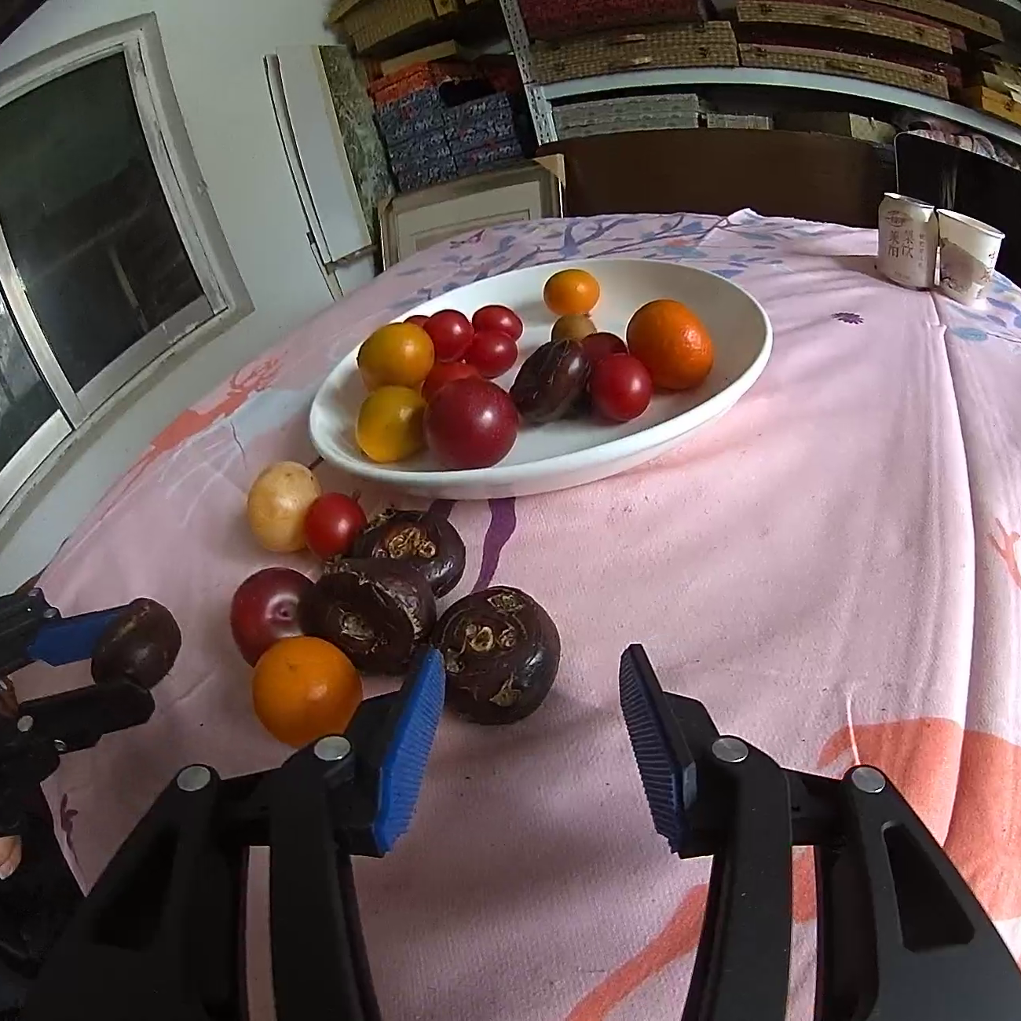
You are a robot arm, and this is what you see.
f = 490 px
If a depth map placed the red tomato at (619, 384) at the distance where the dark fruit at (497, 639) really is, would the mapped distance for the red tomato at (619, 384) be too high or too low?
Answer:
too low
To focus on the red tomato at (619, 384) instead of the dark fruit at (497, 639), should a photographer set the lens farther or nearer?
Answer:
farther
